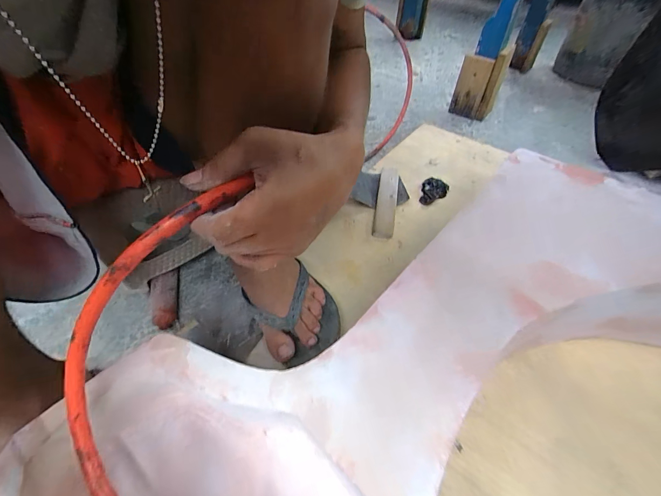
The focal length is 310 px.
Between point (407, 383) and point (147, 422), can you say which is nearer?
point (407, 383)

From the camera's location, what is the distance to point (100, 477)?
24.9 cm

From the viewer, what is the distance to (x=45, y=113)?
0.277 meters

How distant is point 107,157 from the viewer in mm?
365

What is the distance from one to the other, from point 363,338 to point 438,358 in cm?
7.4

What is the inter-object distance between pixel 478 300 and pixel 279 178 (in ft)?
0.875

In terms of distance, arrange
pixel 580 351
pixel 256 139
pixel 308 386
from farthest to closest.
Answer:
pixel 580 351
pixel 308 386
pixel 256 139

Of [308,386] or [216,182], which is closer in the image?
[216,182]

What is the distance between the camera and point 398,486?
243mm

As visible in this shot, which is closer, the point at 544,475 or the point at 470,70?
the point at 544,475

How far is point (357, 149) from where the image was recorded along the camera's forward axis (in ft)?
0.859

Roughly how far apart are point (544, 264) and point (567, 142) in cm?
68.1

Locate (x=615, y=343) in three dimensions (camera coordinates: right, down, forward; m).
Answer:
(0.408, 0.137, 0.449)

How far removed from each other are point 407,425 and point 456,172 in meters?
0.600

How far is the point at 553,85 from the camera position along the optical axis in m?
1.207

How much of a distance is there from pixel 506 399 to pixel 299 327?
11.22 inches

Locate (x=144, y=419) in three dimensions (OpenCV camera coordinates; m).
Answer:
(-0.202, 0.187, 0.343)

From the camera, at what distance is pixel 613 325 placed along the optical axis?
1.478 ft

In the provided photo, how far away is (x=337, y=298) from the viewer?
1.658 feet

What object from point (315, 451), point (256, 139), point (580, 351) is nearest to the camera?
point (256, 139)

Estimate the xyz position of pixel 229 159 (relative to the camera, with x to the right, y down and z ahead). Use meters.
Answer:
(-0.073, -0.064, 0.228)

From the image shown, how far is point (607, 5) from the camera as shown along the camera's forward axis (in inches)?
41.96

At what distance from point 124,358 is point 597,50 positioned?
5.082 ft
